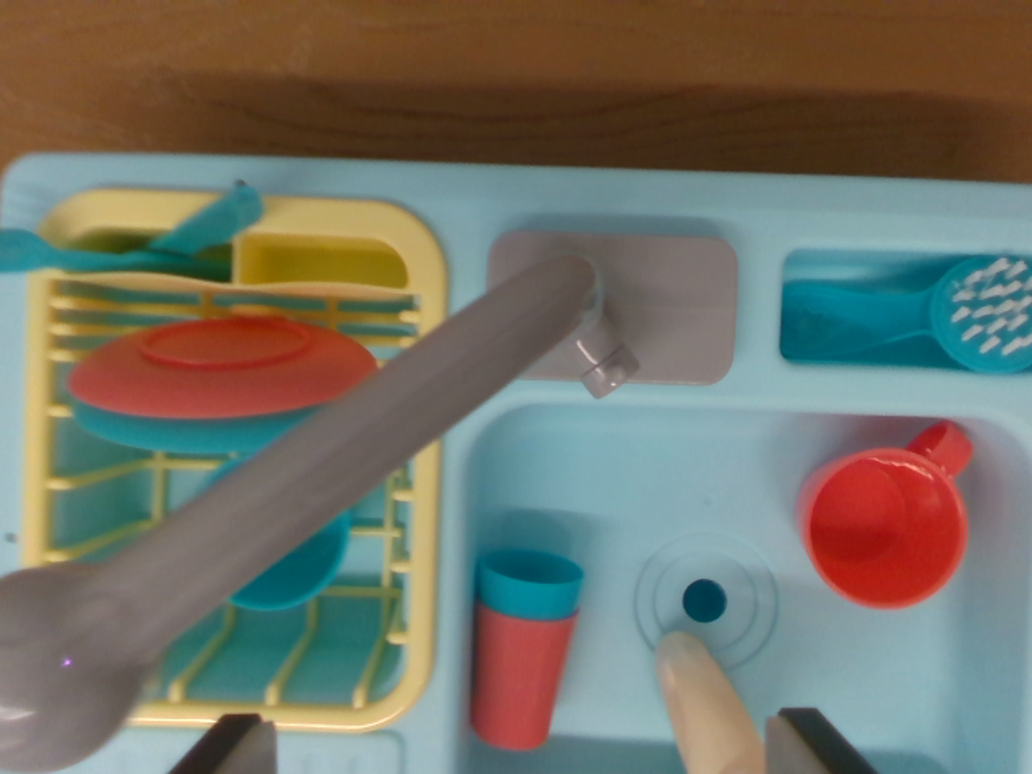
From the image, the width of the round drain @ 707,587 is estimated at 5.8 centimetres.
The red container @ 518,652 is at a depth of 37.3 centimetres.
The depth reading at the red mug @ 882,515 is 40.1 centimetres.
